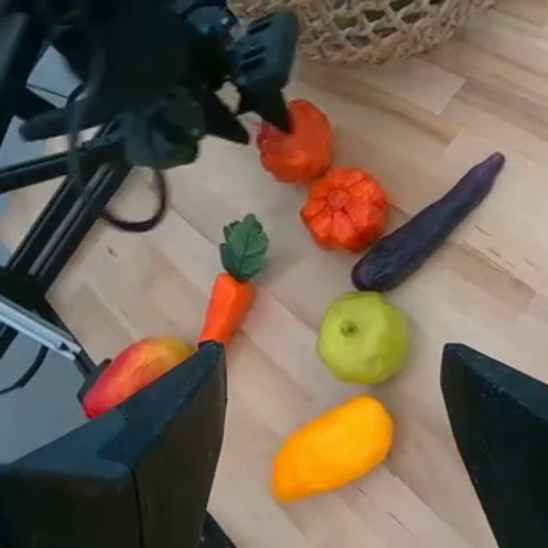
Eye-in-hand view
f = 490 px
The basket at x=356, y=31, left or right of the fingertips, and how much?
A) left: 0.039 m
B) right: 0.039 m
B
The green apple, left or right of the fingertips, and how much?
A) left: 0.043 m
B) right: 0.043 m
B
The dark purple wrinkled long vegetable, left or right of the fingertips, and how much?
A) left: 0.083 m
B) right: 0.083 m
B
In the wrist image, what vertical offset does the basket have from the end effector's pointing axis?
A) down: 0.103 m
B) up: 0.103 m
B
Ignoring left-right and up-down, how far ahead of the fingers along the gripper's pointing direction is the green apple?
A) 0.243 m
B) 0.353 m
A
gripper pushed 0.1 m where it points... still short of the dark purple wrinkled long vegetable?
A) No
B) Yes
B
